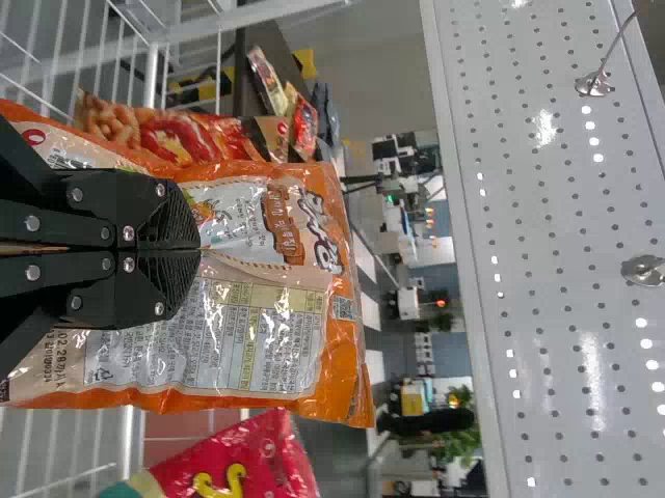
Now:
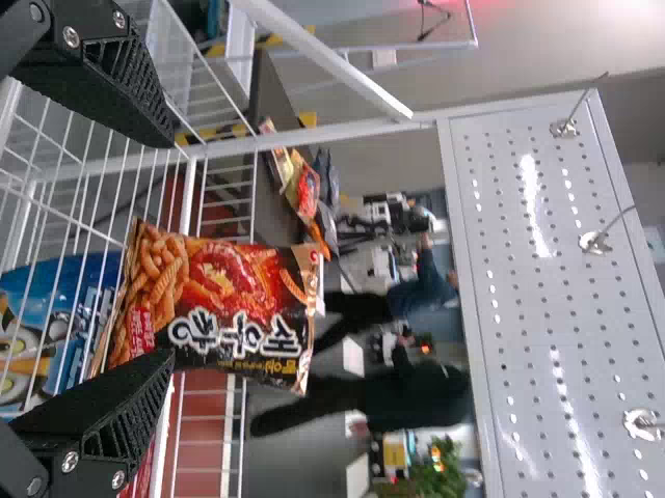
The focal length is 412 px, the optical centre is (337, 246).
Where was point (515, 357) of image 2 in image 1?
[502, 214]
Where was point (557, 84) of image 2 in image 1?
out of view
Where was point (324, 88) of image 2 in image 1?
[319, 20]
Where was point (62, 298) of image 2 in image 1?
hidden
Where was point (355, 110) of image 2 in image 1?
[353, 42]
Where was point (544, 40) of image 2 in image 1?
out of view
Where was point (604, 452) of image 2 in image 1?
[599, 304]
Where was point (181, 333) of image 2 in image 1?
hidden
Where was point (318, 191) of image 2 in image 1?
[316, 127]
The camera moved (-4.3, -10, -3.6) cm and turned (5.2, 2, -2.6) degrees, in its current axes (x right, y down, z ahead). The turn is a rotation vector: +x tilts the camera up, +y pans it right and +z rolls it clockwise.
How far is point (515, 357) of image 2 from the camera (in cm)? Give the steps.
Match in image 1: (502, 214)
Lens distortion: small
Corrected for the turn = (502, 214) rotated by (-5.2, -2, 2.6) degrees = (486, 259)
Disparity in y = 259 - 357 = -98 px
Pixels from centre = 259 - 246 = 13 px
Depth = (focal length · move down - pixels from centre · move ahead) / disparity = (412 · (-10) - 13 · (-3.6)) / (-98) = (-4120 - (-46.8)) / (-98) = -4073.2 / (-98) = 41.6 cm
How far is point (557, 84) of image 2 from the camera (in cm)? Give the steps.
Match in image 1: out of view, so can't triangulate
Depth ≈ 186.1 cm
